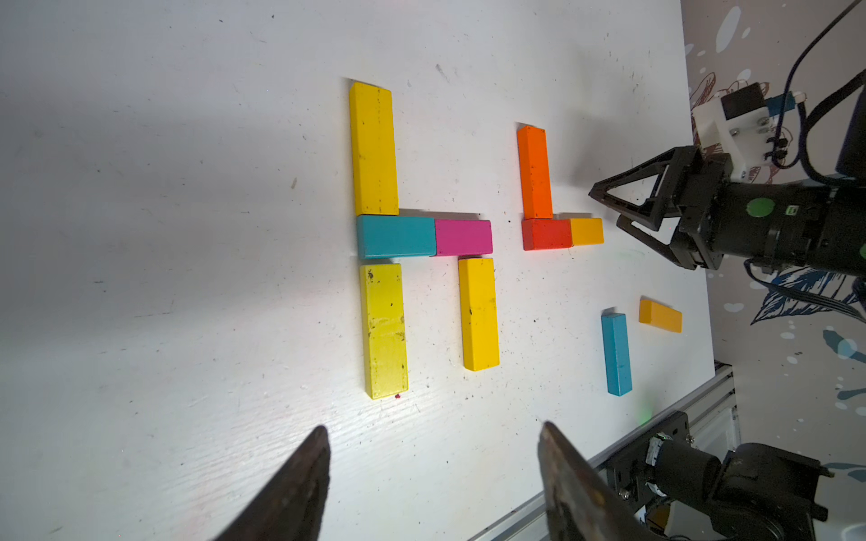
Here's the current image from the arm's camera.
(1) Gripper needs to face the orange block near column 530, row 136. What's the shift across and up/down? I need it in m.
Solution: Right by 0.101 metres, then up by 0.059 metres
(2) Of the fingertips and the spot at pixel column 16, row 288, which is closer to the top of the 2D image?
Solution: The spot at pixel column 16, row 288
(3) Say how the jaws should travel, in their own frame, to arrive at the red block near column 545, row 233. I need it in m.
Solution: Right by 0.116 metres, then down by 0.024 metres, then forward by 0.226 metres
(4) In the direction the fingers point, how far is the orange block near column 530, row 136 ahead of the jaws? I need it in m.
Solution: About 0.267 metres
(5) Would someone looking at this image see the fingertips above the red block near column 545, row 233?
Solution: No
